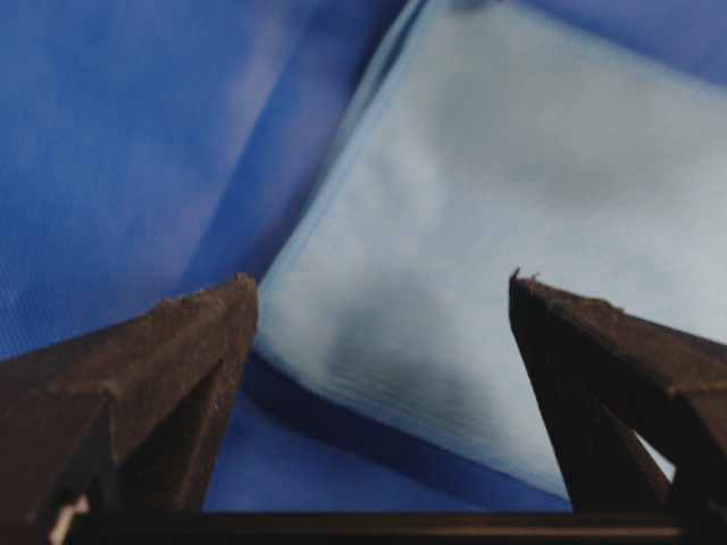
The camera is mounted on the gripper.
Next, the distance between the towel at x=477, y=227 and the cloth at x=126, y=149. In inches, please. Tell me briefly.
About 4 in.
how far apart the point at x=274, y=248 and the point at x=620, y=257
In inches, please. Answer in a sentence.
My estimate is 4 in.
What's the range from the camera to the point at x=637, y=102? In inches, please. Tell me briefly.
Close to 9 in.
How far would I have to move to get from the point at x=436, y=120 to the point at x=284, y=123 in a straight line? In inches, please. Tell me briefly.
Straight line: 2 in.
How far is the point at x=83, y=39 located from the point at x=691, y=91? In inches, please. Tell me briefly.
Estimated: 8 in.
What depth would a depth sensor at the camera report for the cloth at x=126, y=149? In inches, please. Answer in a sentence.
The camera is 9 in from the cloth at x=126, y=149.
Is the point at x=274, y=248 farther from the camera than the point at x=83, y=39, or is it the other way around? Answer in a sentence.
The point at x=83, y=39 is more distant.
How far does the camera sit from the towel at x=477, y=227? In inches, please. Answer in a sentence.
I'd say 8 in.
